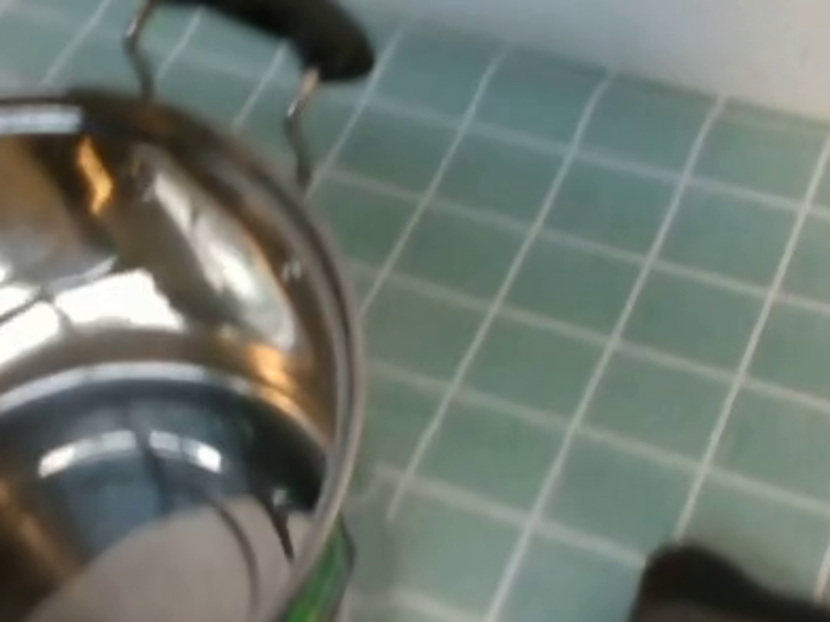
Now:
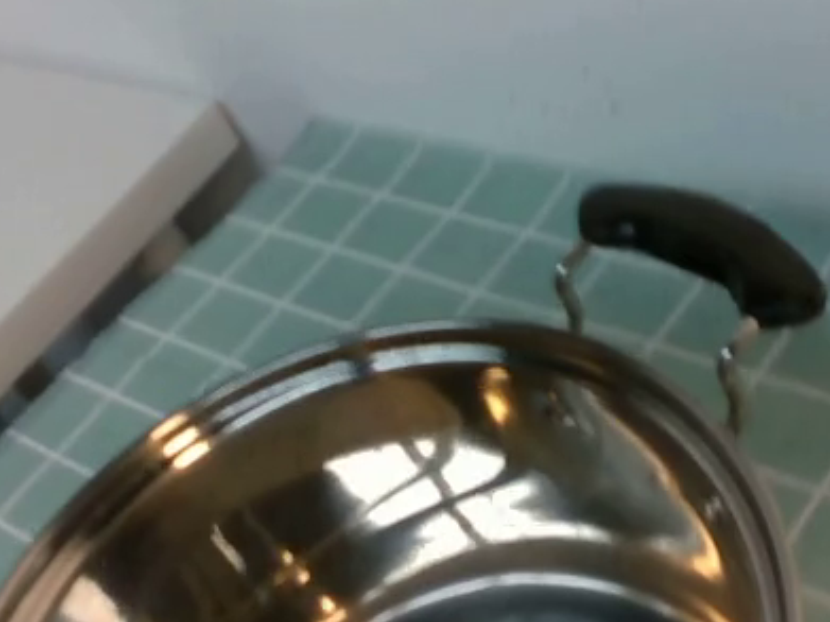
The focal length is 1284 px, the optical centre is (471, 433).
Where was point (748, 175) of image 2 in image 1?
out of view
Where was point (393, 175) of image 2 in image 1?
out of view
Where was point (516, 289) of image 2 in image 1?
[82, 84]
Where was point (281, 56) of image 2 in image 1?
out of view
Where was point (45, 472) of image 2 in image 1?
out of view
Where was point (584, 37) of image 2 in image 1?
out of view
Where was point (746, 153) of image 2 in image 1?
out of view
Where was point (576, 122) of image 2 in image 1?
out of view
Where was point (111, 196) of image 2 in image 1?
out of view
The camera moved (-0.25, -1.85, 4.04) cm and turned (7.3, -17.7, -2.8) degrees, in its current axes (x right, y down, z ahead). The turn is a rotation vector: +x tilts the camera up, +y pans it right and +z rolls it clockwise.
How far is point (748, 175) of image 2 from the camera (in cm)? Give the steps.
Same point in image 1: out of view, so can't triangulate
Depth ~ 60.2 cm
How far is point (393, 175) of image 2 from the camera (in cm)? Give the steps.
Same point in image 1: out of view, so can't triangulate
Depth ~ 72.6 cm
